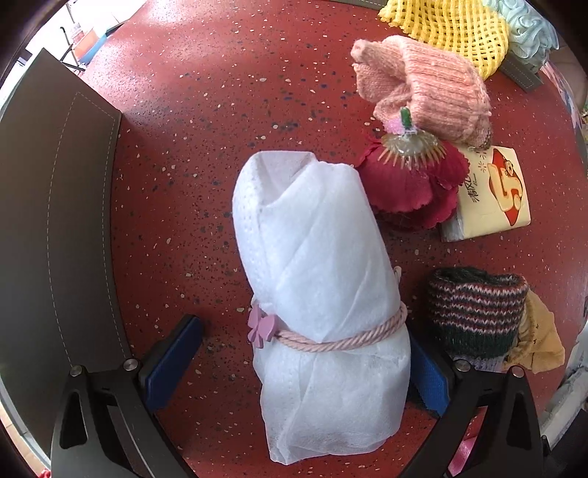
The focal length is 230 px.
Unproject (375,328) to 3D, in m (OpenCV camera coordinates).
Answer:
(0.024, 0.024, 0.064)

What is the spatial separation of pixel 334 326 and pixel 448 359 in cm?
5.2

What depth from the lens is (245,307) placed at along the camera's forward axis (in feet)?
0.355

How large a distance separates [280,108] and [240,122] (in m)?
0.023

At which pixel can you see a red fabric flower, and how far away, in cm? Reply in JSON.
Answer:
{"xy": [415, 183], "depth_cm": 6.6}

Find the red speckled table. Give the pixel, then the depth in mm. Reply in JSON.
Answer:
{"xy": [206, 121], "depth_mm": 107}

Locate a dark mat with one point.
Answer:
[55,228]

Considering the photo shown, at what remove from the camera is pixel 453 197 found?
6.7 cm

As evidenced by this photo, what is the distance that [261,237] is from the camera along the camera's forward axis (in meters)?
0.066

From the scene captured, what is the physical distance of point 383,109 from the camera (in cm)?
8.6

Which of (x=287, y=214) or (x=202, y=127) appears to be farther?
(x=202, y=127)

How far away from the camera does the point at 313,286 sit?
6.3cm

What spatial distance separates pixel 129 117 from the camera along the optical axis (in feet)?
0.351

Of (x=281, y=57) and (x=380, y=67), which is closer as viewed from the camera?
(x=380, y=67)

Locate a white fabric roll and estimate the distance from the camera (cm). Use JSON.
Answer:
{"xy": [323, 279], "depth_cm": 6.2}

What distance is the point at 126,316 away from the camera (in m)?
0.108

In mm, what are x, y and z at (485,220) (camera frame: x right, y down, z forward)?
(98, -16, 87)

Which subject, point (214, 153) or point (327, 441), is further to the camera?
point (214, 153)

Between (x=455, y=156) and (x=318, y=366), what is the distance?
88mm

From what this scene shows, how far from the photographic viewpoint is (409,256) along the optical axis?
10.8cm
